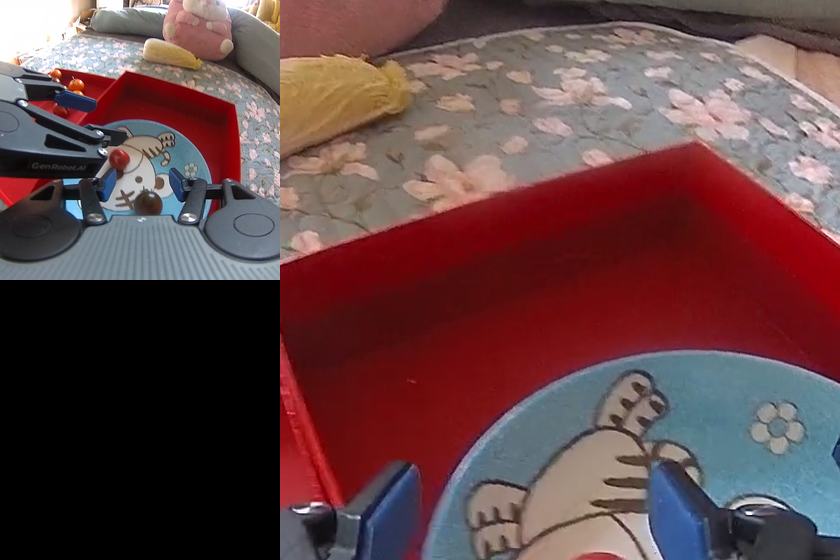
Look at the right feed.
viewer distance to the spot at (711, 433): 10.9 inches
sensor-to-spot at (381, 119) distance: 20.5 inches
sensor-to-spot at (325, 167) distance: 18.3 inches
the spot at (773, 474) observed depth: 10.4 inches
